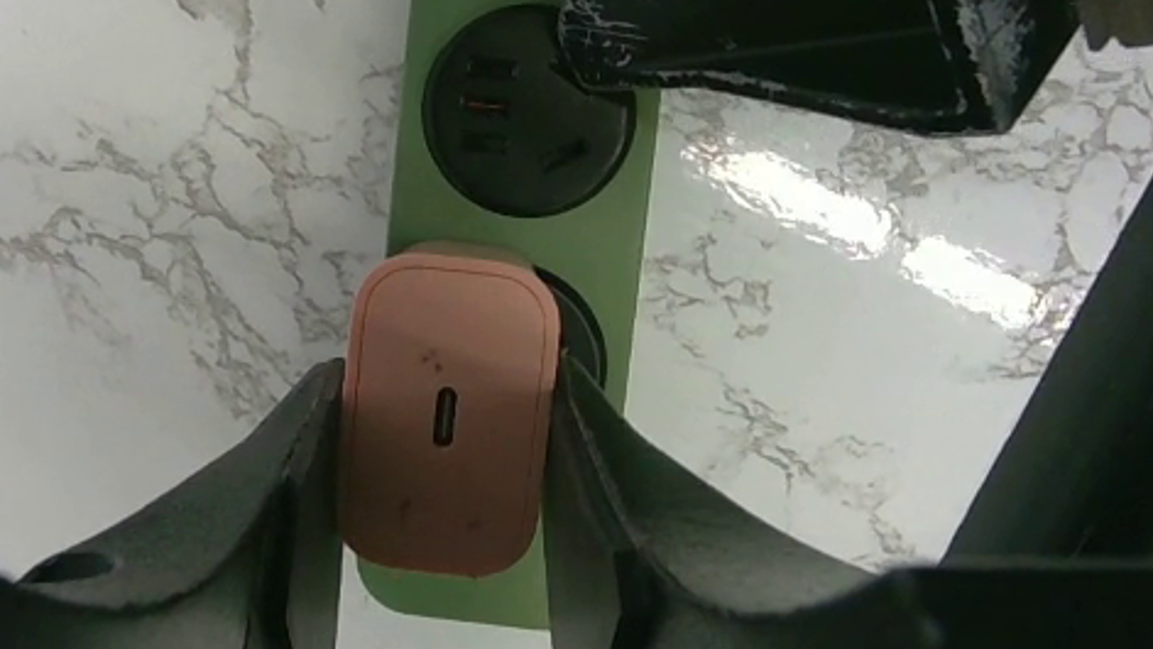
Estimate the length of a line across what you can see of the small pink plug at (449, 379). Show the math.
True size ≈ 4.3 cm
Endpoints: (424, 571), (466, 252)
Size in the image = √((466 - 424)² + (571 - 252)²) = 322 px
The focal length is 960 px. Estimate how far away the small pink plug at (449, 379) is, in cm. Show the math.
Depth = focal length · true size / size in the image = 960 · 4.3 / 322 = 12.8 cm
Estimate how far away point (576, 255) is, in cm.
16.9
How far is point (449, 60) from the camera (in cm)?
16.6
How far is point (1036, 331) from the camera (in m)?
0.196
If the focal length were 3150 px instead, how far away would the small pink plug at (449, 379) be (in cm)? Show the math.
Depth = focal length · true size / size in the image = 3150 · 4.3 / 322 = 42.1 cm
